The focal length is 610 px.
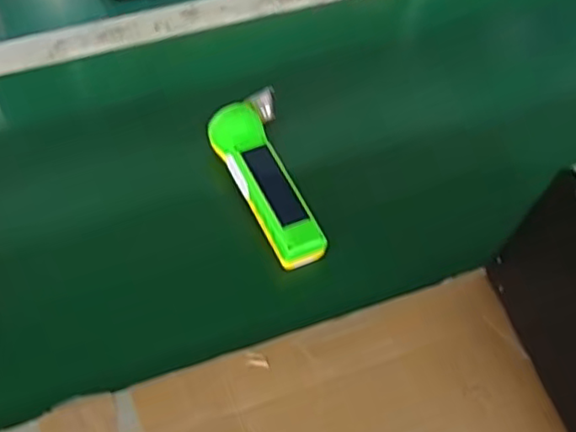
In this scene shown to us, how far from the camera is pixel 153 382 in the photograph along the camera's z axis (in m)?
0.459

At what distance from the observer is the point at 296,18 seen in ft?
3.397

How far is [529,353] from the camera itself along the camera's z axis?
51.2 cm

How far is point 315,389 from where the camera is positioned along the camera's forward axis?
46.5 centimetres

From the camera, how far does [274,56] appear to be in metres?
1.050

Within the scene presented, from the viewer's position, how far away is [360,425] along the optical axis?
17.97 inches

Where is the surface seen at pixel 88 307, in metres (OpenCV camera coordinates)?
(-0.334, 0.155, 0.969)

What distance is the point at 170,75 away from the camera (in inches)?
40.08

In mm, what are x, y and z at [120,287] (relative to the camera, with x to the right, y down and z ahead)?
(-288, 125, 1003)

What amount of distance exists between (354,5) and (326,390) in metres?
0.747

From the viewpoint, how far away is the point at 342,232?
109.2 cm

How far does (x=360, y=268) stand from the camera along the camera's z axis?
1.079 meters

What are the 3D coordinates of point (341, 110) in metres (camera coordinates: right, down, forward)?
(0.083, -0.170, 1.076)

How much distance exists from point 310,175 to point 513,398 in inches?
25.56
